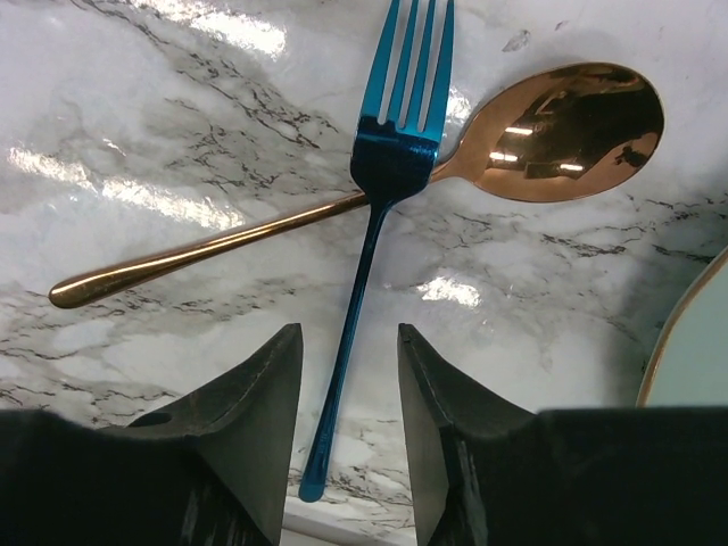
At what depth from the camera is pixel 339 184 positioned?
14.9 centimetres

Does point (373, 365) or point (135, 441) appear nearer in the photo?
point (135, 441)

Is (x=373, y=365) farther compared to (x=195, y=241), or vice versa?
(x=373, y=365)

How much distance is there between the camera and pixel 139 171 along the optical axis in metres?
0.148

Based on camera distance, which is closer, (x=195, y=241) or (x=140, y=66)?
(x=140, y=66)

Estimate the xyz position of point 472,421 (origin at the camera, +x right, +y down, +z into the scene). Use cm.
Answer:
(1.7, 2.3, 7.1)

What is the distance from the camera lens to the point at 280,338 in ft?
0.424

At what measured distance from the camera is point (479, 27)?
0.129 metres

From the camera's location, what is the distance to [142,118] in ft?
0.462

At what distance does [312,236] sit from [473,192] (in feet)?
0.188

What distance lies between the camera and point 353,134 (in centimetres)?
14.2

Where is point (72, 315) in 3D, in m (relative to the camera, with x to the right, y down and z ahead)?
(-0.116, 0.016, 0.173)

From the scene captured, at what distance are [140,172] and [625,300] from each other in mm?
179

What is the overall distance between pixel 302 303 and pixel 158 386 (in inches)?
2.98

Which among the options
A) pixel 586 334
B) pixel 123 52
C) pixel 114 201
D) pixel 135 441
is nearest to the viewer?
pixel 135 441

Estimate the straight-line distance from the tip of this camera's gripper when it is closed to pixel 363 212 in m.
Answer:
0.042

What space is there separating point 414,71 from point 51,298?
6.11 inches

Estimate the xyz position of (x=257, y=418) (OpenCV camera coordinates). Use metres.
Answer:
(-0.021, 0.028, 0.087)

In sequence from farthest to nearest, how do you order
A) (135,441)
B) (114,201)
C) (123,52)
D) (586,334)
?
(586,334)
(114,201)
(123,52)
(135,441)

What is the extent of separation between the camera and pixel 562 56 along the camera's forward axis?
132mm

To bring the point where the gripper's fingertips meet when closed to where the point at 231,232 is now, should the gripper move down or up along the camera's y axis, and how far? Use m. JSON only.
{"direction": "up", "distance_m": 0.035}

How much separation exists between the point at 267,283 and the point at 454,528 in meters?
0.117

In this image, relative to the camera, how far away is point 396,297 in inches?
6.60

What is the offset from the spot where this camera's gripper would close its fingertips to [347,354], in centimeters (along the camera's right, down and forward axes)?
(-0.2, 1.2, 2.8)

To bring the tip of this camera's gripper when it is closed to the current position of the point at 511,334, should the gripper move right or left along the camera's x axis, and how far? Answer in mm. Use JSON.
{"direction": "right", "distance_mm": 62}

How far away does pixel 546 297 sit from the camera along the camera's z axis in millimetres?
167

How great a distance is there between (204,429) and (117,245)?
0.118 metres
